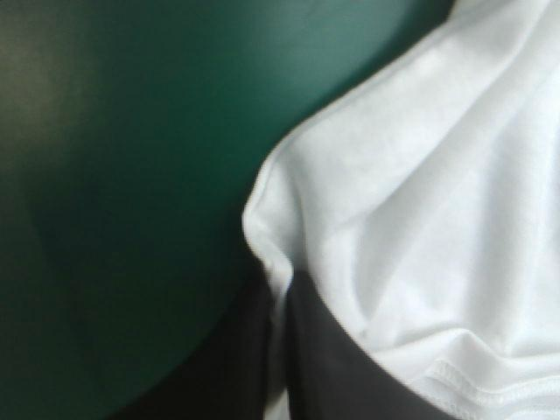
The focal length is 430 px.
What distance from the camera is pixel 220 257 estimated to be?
0.383 ft

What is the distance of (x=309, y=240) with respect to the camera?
0.113 m

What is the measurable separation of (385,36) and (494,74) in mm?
30

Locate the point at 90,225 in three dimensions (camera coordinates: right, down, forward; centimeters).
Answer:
(-4.5, 0.9, 10.6)

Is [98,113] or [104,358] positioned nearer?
[98,113]

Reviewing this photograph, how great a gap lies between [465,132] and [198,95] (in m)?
0.067

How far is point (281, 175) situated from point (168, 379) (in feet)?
0.181

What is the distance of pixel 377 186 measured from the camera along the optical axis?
111mm

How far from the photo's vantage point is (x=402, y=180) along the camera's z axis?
0.114 meters

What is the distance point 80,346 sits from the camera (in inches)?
4.83

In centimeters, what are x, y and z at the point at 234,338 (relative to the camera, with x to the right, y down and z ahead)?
(-0.8, 2.8, 8.2)

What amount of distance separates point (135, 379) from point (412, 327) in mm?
84

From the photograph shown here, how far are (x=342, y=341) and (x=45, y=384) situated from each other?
0.095 m

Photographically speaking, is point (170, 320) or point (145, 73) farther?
point (170, 320)

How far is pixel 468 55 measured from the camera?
0.103 meters

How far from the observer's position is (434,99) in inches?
4.16

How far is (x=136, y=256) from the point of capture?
0.112 m

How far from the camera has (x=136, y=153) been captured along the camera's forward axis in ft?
0.324

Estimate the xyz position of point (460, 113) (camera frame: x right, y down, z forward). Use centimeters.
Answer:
(4.6, -1.9, 10.9)

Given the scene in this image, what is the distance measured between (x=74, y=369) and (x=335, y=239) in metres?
0.084
